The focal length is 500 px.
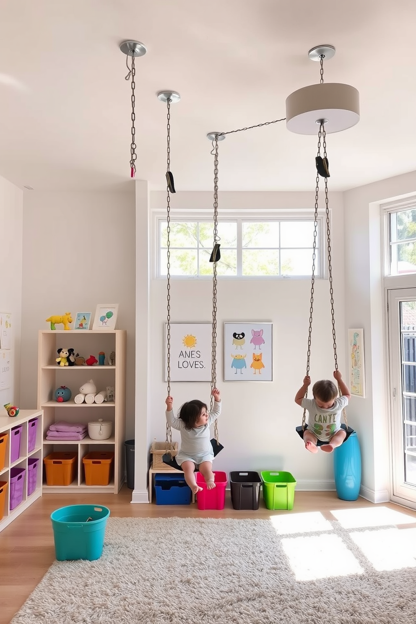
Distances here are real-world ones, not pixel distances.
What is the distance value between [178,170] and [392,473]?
136 inches

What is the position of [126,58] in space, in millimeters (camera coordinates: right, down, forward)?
(-428, -1331, 2598)

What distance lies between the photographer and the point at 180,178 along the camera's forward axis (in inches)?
184

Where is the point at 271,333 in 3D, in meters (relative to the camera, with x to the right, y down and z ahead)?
(0.64, 0.21, 5.02)

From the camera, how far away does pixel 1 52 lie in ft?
8.43

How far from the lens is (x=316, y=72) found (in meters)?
2.74

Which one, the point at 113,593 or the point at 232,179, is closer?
the point at 113,593

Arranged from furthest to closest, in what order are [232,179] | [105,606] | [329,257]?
1. [232,179]
2. [329,257]
3. [105,606]

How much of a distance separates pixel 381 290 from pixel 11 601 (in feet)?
12.7

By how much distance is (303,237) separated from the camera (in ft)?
17.2

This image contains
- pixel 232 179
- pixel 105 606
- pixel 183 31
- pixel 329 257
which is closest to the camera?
pixel 183 31

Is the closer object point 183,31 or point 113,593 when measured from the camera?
point 183,31

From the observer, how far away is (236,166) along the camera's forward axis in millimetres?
4309

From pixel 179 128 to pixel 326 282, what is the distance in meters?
2.36

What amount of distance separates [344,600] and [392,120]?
10.1 feet

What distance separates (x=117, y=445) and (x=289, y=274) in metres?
2.45

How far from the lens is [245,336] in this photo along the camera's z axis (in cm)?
502

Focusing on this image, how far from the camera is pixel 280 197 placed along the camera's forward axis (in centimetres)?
510

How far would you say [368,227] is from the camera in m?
4.74

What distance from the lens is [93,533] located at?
3.32 metres

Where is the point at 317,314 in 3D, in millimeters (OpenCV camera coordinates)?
(1124, 28, 5078)

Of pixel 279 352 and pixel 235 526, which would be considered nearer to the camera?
pixel 235 526

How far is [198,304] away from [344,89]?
2.92 metres
